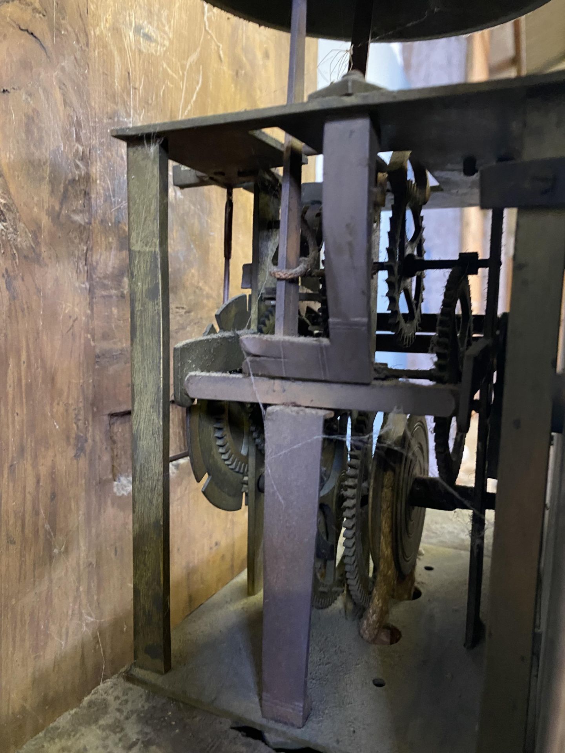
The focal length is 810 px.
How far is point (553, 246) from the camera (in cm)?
17.9
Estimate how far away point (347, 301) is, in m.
0.202
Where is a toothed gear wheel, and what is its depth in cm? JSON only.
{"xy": [451, 367], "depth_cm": 25.3}
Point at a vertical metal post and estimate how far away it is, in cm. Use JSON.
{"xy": [150, 400], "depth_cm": 23.4}
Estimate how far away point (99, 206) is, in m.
0.262
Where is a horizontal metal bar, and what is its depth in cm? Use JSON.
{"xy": [325, 395], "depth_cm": 21.1}
